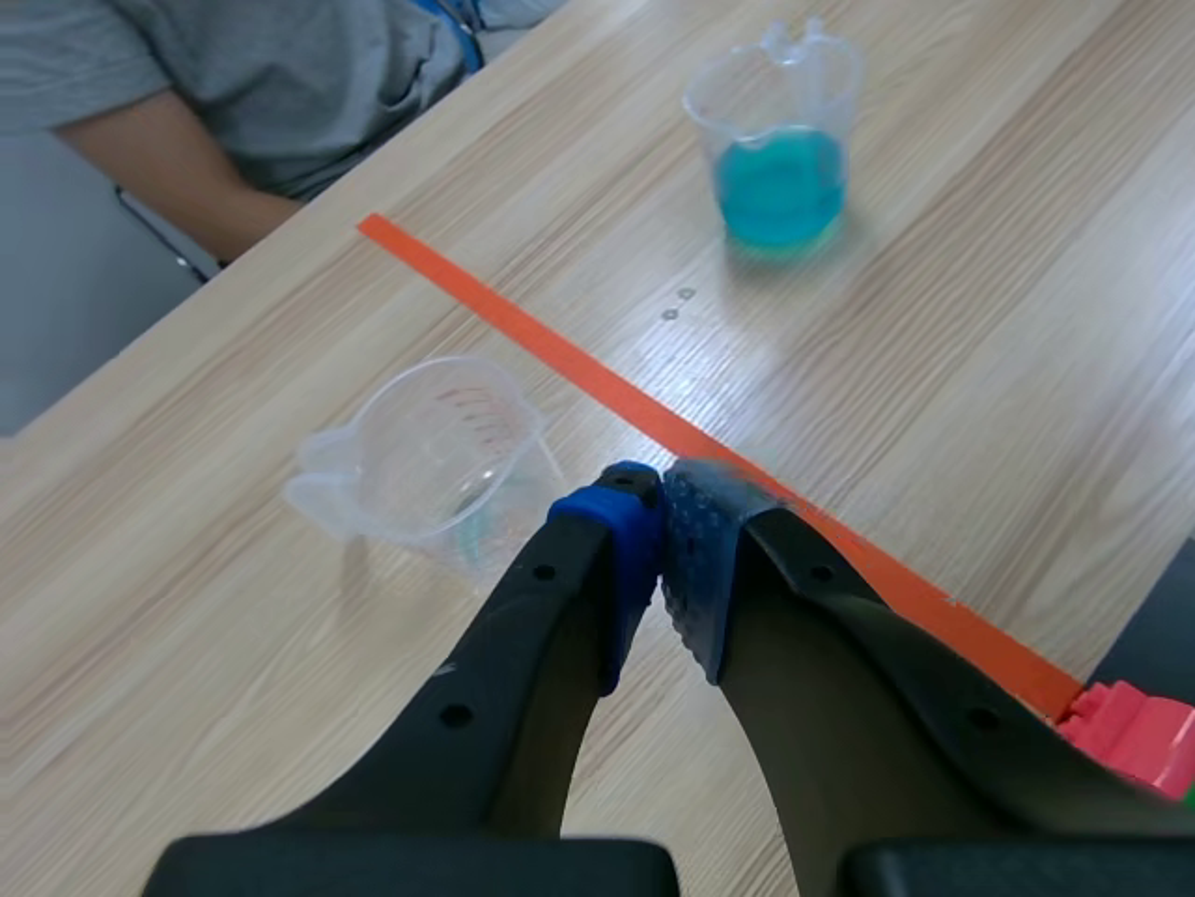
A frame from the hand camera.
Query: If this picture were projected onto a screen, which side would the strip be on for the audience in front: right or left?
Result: Right.
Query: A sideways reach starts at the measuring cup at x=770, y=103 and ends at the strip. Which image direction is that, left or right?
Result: Right.
